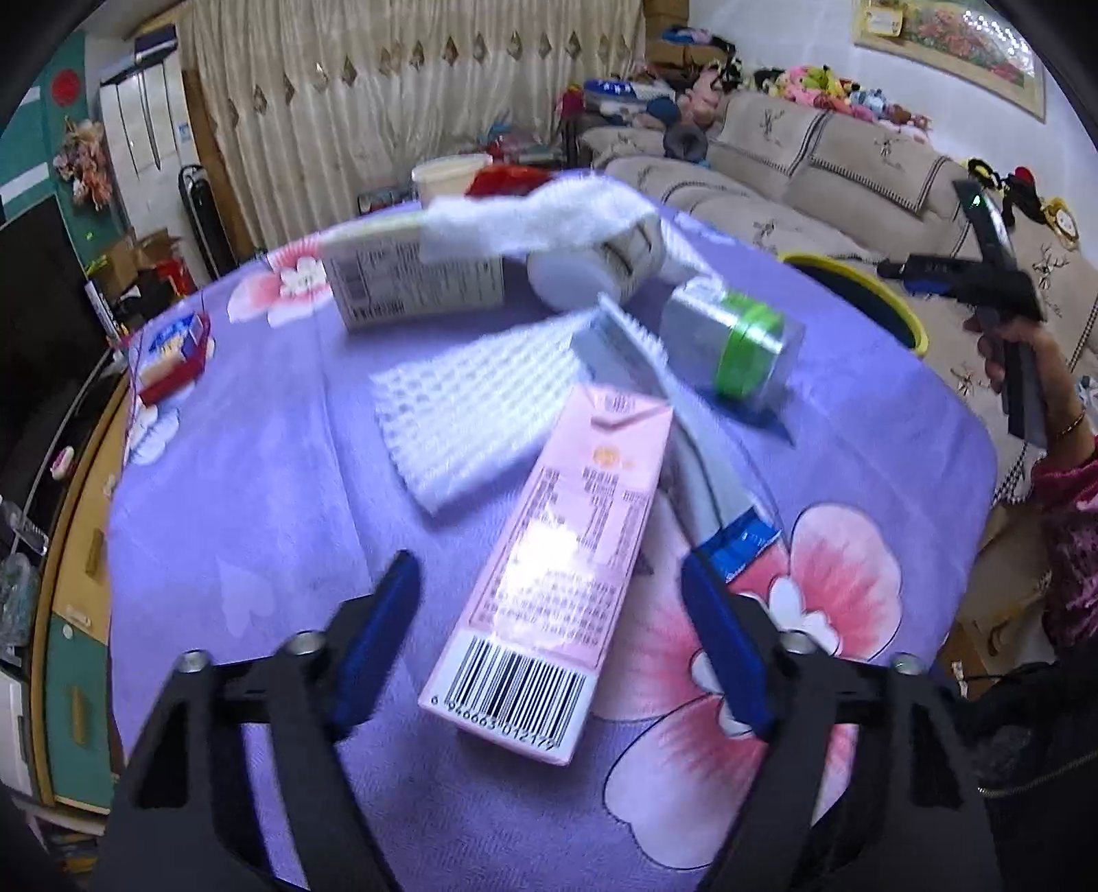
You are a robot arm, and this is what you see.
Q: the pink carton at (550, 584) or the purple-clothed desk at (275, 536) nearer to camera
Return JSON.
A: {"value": "pink carton"}
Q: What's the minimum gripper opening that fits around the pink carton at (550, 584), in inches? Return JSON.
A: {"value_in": 1.5}
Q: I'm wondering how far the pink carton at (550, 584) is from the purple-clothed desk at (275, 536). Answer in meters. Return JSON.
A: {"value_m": 0.143}
